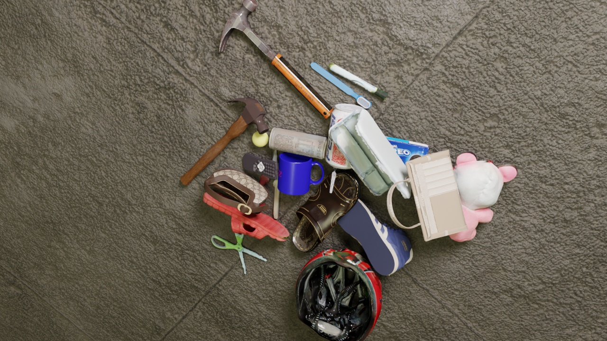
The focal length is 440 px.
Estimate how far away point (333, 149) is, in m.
0.954
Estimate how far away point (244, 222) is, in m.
1.100
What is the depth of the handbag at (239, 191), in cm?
107.2
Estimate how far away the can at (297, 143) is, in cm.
103.9
